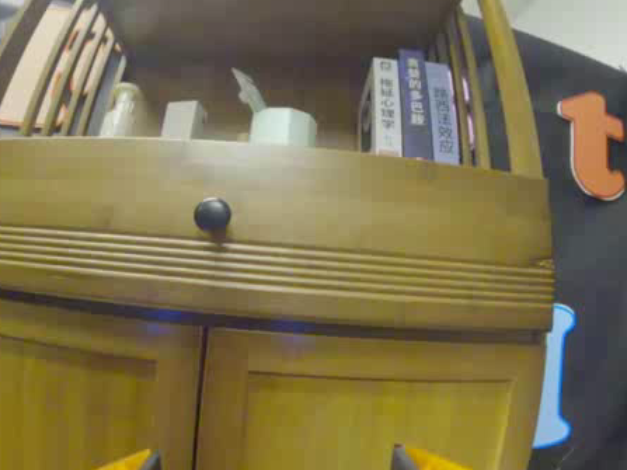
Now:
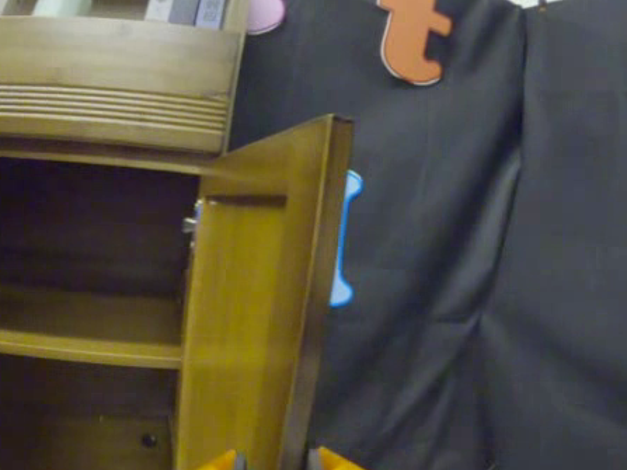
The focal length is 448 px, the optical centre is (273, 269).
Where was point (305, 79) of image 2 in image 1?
hidden
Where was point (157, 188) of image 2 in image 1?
hidden
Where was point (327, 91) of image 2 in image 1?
hidden
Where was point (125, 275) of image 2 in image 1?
hidden
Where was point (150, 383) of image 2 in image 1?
out of view
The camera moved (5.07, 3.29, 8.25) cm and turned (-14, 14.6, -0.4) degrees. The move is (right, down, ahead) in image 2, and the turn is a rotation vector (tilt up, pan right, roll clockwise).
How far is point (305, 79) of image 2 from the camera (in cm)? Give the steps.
Match in image 1: hidden, so can't triangulate
Estimated depth ≈ 79.8 cm
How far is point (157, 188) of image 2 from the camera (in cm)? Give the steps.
Match in image 1: hidden, so can't triangulate
Estimated depth ≈ 67.4 cm
